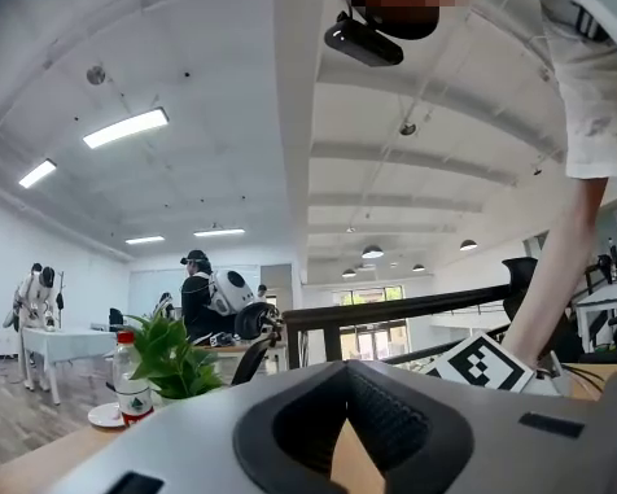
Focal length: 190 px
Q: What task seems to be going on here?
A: Someone seems to be setting up or operating robotic equipment at a table, though the exact task isn't clear.
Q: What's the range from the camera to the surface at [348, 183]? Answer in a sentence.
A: The z-distance from the camera to the surface at [348, 183] is 15.1 ft.
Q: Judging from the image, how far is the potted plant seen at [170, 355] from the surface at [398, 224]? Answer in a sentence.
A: The distance of the potted plant seen at [170, 355] from the surface at [398, 224] is about 22.2 ft.
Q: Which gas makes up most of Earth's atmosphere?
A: Nitrogen
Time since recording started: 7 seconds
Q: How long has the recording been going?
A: 7 seconds
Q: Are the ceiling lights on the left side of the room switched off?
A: No, they are lit.
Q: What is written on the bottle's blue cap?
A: The cap is red, not blue, and no writing can be made out on it.
